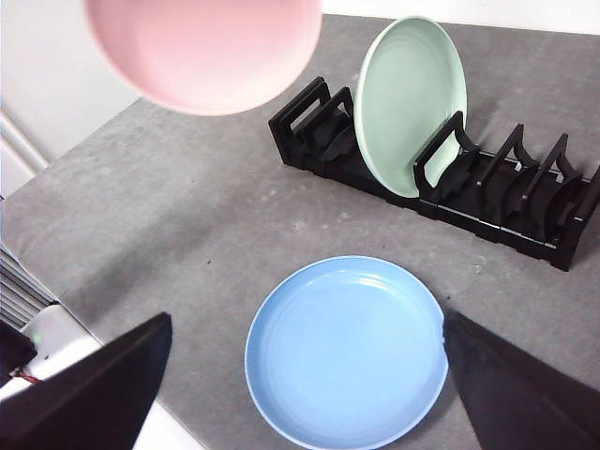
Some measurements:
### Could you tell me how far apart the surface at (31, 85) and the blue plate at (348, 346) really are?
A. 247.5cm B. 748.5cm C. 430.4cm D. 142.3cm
D

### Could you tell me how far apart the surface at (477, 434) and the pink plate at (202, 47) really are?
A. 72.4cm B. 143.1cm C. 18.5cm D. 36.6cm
D

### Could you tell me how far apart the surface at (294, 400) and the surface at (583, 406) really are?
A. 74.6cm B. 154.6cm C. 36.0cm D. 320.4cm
C

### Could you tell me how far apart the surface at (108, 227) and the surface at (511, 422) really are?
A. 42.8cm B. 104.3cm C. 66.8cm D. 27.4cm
C

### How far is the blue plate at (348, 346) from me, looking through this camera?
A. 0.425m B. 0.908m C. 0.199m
A

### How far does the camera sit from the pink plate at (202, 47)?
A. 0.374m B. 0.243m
A

